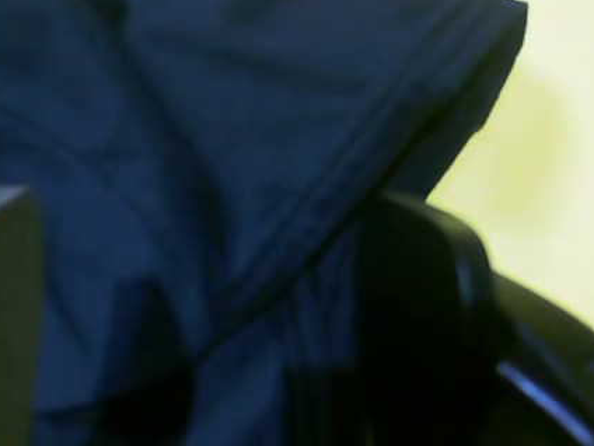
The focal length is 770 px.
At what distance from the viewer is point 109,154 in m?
0.185

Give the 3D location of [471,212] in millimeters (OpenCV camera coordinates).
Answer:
(51, -3, 242)

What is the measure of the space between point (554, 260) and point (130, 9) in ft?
0.475

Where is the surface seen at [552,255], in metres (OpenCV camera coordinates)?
(0.076, 0.011, 0.246)

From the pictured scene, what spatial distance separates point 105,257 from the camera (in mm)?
183

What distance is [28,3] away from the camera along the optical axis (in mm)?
187

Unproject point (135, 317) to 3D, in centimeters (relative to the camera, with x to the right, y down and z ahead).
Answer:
(-4.0, 2.3, 18.2)

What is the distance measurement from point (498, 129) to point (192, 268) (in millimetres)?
110

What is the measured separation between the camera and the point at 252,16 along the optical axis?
20.0cm

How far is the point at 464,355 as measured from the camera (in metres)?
0.089

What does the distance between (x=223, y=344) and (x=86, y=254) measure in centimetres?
4.0

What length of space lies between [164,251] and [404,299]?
9.3 centimetres

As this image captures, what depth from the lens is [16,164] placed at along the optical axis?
18.4cm

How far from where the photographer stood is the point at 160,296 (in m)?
0.184

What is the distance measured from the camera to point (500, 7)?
0.234m

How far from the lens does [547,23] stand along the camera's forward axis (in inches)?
9.71
